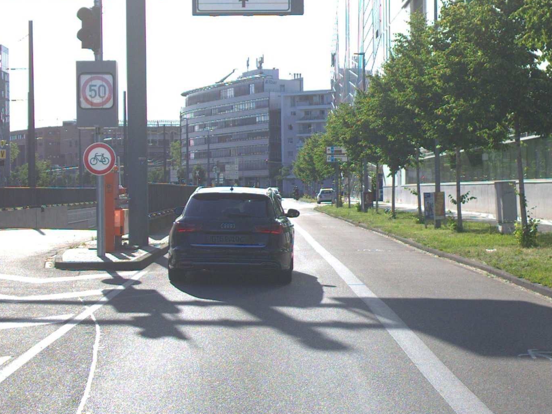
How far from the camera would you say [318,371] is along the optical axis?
11.3 m

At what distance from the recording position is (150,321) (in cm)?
1499

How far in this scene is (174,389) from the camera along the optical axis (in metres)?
10.3

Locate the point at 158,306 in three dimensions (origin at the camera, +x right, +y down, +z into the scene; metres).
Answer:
(-1.40, 1.18, 16.58)

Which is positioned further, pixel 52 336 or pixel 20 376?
pixel 52 336

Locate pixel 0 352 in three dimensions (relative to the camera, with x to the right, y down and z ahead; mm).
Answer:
(-2400, 1261, 12128)

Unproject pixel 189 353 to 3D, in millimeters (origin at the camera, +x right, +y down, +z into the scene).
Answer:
(-761, 1285, 12240)

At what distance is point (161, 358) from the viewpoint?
468 inches

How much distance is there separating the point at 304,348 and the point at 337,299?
17.1 feet

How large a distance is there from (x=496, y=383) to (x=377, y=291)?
8.59 metres

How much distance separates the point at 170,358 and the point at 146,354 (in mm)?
470

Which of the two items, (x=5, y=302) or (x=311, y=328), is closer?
(x=311, y=328)

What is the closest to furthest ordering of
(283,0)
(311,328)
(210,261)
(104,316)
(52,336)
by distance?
1. (52,336)
2. (311,328)
3. (104,316)
4. (210,261)
5. (283,0)

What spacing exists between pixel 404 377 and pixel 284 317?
4501mm

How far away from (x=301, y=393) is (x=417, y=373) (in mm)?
1553

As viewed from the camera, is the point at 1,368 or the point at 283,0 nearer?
the point at 1,368

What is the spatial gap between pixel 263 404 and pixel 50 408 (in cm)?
147

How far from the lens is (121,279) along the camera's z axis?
21.0 meters

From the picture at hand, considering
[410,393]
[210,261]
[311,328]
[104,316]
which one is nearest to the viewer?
[410,393]

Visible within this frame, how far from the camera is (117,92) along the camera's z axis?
2543 cm

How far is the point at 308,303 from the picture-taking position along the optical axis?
17330 millimetres

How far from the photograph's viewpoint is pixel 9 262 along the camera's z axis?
2529 cm

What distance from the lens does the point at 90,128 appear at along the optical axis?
25488 mm
